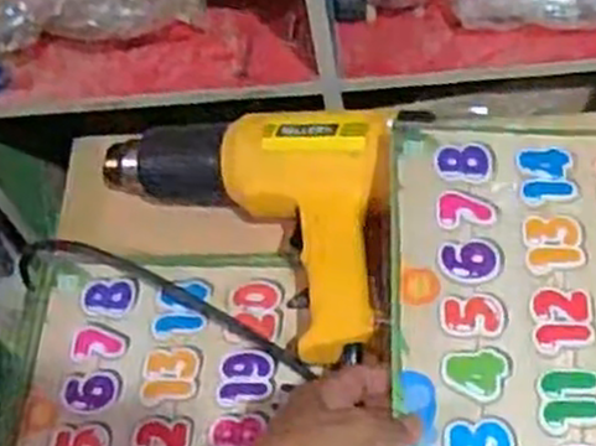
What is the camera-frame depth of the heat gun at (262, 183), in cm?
64.1
